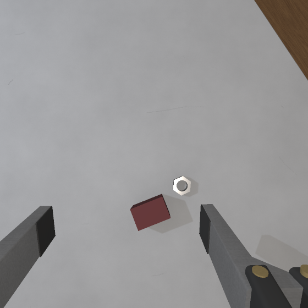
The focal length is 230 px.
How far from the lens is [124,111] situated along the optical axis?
0.276 meters

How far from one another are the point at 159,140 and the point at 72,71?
13.8 cm

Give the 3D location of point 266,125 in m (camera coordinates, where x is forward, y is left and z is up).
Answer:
(0.271, -0.135, 0.034)

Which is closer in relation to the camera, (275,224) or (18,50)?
(275,224)

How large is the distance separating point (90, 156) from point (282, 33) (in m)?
1.122

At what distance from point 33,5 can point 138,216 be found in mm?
294

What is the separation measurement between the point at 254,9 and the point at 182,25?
0.091 metres

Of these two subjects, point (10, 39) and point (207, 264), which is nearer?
point (207, 264)

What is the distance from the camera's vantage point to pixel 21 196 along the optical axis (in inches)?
10.75

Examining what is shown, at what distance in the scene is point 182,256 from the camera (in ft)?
0.865

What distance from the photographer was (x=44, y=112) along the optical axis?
27.9cm

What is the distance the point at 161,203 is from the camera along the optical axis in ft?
0.791

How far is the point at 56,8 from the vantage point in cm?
28.7

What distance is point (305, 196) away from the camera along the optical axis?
0.867 feet

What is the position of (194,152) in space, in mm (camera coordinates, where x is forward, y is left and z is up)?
(271, -48, 2)

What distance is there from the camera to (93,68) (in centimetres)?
28.1
